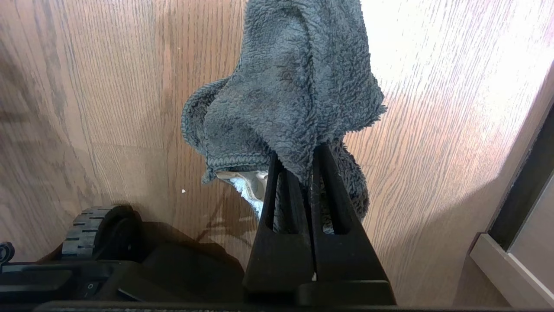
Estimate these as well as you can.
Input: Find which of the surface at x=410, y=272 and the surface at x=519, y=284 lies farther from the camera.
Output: surface at x=410, y=272
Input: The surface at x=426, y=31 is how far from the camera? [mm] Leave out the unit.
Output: 392
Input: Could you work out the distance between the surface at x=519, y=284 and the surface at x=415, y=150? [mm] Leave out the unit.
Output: 263
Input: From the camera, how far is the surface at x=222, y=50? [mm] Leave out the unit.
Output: 419
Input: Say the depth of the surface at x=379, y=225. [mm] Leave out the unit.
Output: 532
